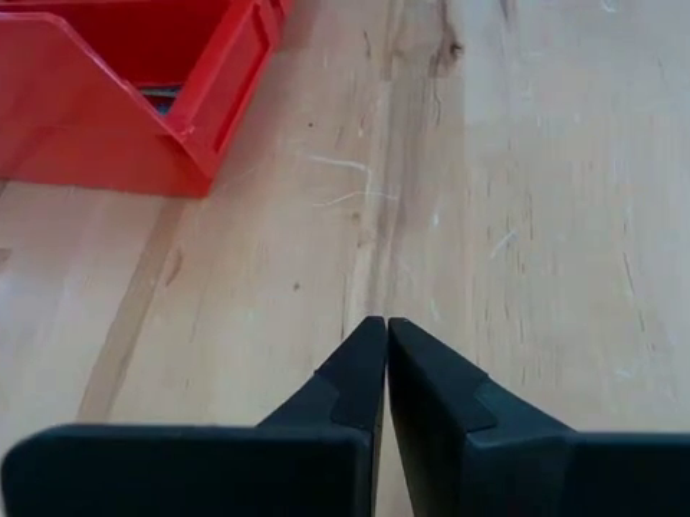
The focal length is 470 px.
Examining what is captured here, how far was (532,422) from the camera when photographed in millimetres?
60

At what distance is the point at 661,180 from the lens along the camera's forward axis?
189 mm

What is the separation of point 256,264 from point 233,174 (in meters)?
0.06

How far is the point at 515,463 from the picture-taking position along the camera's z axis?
0.145 ft

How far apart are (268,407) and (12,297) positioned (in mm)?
141

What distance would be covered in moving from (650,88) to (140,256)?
0.25m

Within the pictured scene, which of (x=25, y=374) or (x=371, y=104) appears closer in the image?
(x=25, y=374)

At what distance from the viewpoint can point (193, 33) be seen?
244mm

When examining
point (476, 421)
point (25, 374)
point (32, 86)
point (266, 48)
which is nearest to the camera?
point (476, 421)

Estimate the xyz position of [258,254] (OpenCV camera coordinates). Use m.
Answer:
(-0.038, -0.002, 0.204)

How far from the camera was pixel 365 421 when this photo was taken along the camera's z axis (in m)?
0.06

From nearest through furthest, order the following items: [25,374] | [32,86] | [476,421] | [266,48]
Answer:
[476,421] → [32,86] → [25,374] → [266,48]

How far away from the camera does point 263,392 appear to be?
0.565ft

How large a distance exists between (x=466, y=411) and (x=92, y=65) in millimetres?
155

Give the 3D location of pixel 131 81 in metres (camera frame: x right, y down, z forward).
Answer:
(-0.130, -0.108, 0.280)

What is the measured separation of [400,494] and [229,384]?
0.241ft

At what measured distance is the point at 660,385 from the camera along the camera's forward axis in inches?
5.96

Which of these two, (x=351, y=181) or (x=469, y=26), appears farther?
(x=469, y=26)

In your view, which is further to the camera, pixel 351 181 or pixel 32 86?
pixel 351 181

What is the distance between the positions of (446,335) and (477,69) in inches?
5.72

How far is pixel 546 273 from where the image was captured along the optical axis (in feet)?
0.58

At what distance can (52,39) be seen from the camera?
0.466 ft

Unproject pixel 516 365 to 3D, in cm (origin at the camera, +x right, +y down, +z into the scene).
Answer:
(6.0, 3.7, 16.2)
